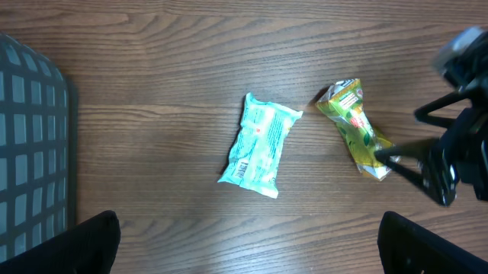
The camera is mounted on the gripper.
The teal packet located at (268,120) is to the right of the end effector, true?
Answer: yes
How far must I push the gripper forward so the fingertips line up with the teal packet located at (268,120) (millimeters)?
Answer: 232 millimeters
Would the gripper still be short of the green packet located at (339,103) after advancing 90 millimeters in the direction it points?
Answer: yes
The green packet located at (339,103), relative to the gripper: left side or right side?
Answer: right
How far ahead of your fingertips is the white barcode located at (242,164), counting only the way the gripper faces (millimeters)?
Answer: 209 millimeters
